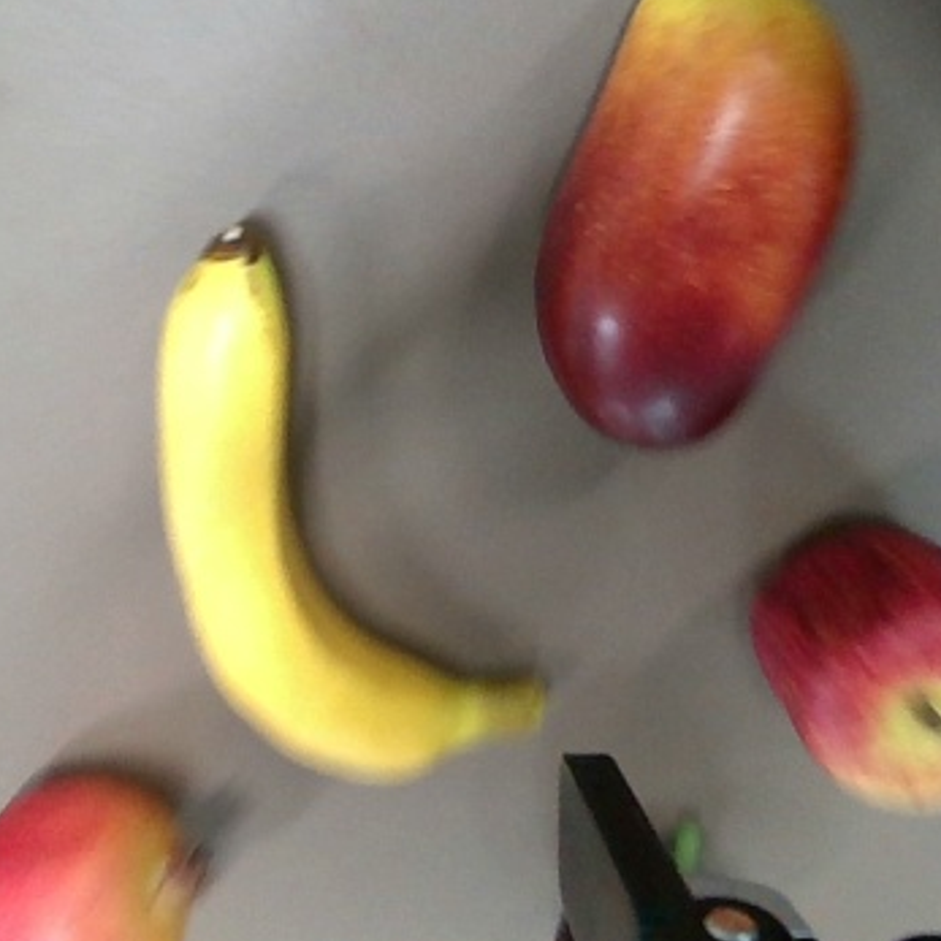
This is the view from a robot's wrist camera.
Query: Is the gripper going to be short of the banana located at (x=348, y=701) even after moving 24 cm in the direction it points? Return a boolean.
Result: false
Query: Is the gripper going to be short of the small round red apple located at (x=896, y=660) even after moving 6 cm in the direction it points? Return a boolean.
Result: true
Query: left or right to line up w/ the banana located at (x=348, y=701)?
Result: right
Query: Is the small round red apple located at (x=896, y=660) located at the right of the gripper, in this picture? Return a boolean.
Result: true
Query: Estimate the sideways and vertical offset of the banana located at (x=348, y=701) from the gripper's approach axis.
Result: right: 1.8 cm, then down: 4.9 cm
